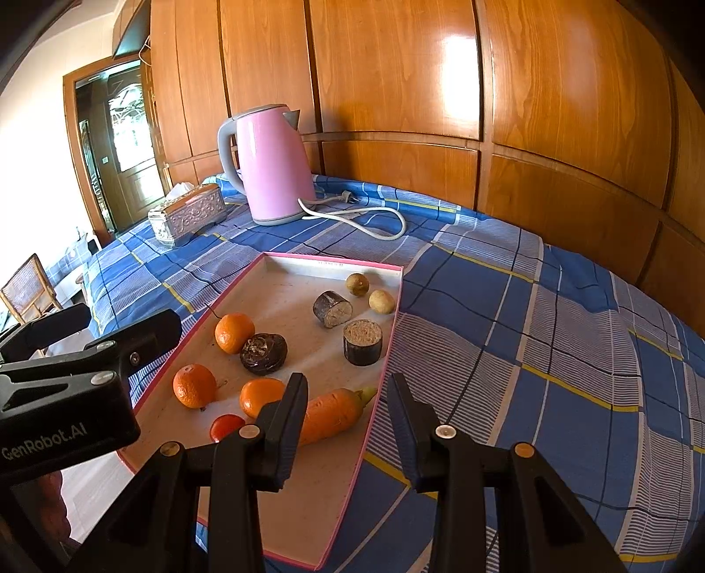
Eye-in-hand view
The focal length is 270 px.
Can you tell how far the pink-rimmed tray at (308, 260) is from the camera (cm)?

33.5cm

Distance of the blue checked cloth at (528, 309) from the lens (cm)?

28.2cm

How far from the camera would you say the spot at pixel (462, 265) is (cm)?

35.4cm

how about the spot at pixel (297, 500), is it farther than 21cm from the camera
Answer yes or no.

No

